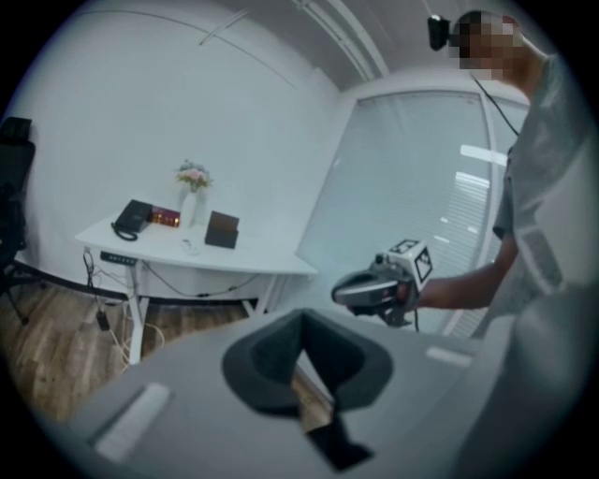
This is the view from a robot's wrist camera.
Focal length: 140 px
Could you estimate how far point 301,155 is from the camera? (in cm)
119.0 centimeters

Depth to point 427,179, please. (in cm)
59.8 centimeters

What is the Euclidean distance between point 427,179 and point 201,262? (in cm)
116.8 centimeters

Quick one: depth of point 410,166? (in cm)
66.9 centimeters

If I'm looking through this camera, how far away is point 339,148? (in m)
1.061 meters

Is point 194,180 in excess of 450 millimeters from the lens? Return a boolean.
true

